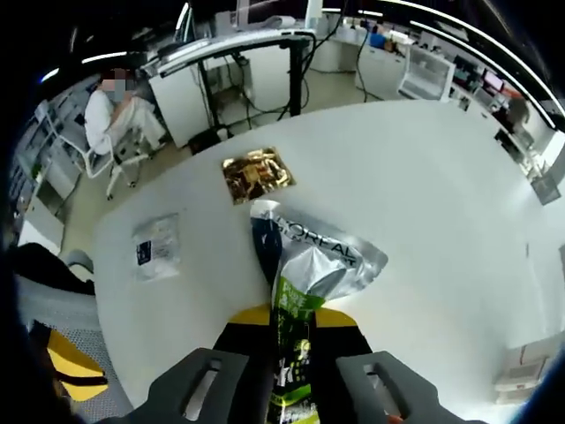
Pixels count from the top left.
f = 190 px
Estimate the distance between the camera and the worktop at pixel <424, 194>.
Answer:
I'd say 17.5 centimetres.
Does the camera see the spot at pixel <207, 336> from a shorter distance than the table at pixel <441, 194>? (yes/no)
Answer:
Yes
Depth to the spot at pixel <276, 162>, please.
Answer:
Its depth is about 19.1 centimetres.
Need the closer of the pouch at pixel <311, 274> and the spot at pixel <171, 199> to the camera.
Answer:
Looks like the pouch at pixel <311, 274>.
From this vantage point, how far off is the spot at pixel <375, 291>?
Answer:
12.5 centimetres.
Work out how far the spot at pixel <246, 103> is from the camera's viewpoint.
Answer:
Maybe 146.5 centimetres.
